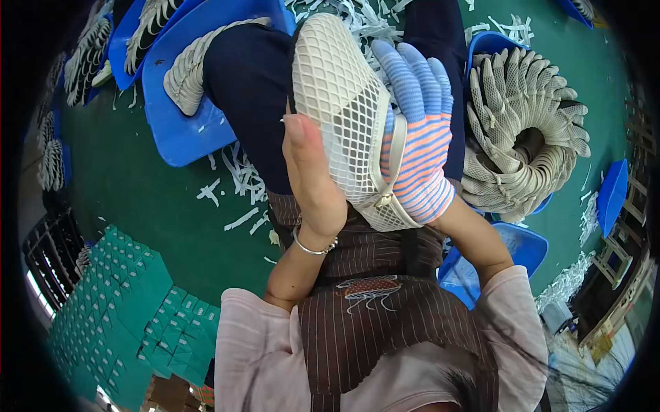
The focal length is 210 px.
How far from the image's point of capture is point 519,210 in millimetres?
467

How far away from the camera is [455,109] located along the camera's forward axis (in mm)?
373

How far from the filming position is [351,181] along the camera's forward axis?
0.470ft

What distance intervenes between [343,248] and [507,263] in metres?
0.27

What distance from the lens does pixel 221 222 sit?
855 mm

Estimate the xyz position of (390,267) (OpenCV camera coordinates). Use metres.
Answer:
(0.075, 0.086, 0.311)

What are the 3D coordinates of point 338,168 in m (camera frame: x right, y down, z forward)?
(-0.002, -0.027, 0.131)

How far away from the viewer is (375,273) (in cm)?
31.0

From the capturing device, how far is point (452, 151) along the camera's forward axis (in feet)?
1.24

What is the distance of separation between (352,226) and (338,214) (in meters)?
0.19

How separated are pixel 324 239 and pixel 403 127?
11.0 cm

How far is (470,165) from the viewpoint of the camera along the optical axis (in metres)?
0.45

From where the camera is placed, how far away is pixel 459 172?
1.331 feet

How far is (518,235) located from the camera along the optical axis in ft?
2.64

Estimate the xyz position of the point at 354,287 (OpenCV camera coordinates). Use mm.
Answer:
(16, 99, 263)
